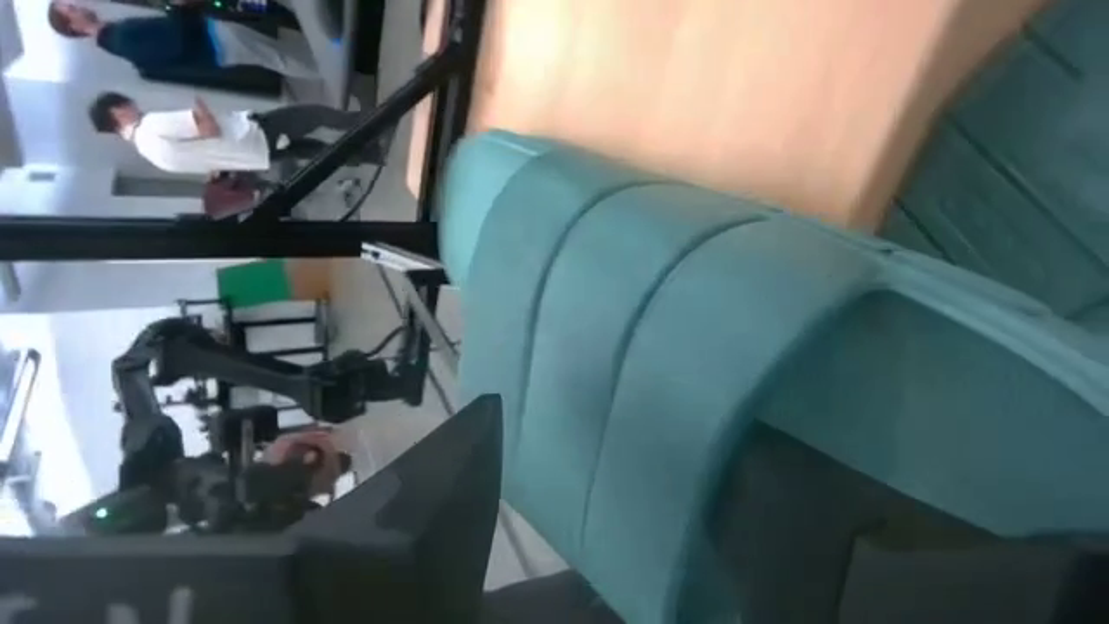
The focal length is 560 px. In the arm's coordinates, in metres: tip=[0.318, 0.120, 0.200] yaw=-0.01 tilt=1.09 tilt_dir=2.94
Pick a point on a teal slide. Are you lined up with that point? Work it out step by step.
Teal slide: pixel (683, 314)
Where the gripper would land if it went straight down: (813, 369)
Error right in the picture ≈ 0.015 m (as if seen from straight overhead; perspective puts the point's pixel left of the landing spot)
Error up in the picture ≈ 0.021 m
Picture right, in the arm's axes = (cos(yaw), sin(yaw)) = (cos(-0.01), sin(-0.01)) = (1.000, -0.010)
Picture up, in the arm's axes = (-sin(yaw), cos(yaw)) = (0.010, 1.000)
Move = error right × picture right + error up × picture up = 0.015 × (1.000, -0.010) + 0.021 × (0.010, 1.000) = (0.015, 0.021) m
Target = tip + move = (0.318, 0.120) + (0.015, 0.021) = (0.333, 0.141) m
Distance to move = √(0.015² + 0.021²) = 0.026 m
Lined up (within 0.02 m)? 0.026 ≥ 0.02, so no
